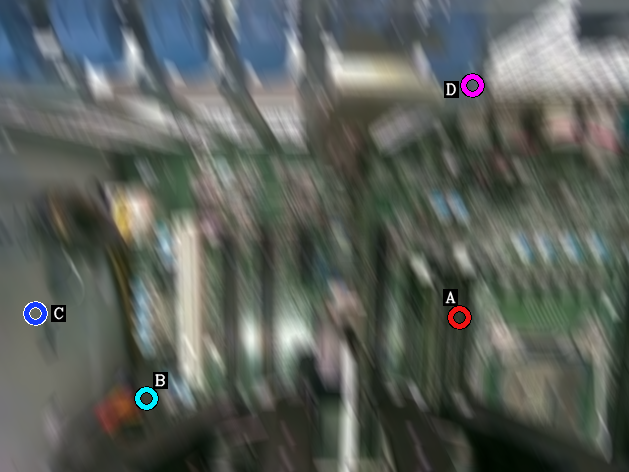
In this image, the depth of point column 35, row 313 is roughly 14.9 centimetres.
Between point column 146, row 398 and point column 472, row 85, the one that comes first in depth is point column 472, row 85.
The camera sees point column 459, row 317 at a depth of 21.4 centimetres.
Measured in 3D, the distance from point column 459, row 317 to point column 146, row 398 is 17.4 centimetres.
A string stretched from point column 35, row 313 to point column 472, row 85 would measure 17.1 centimetres.
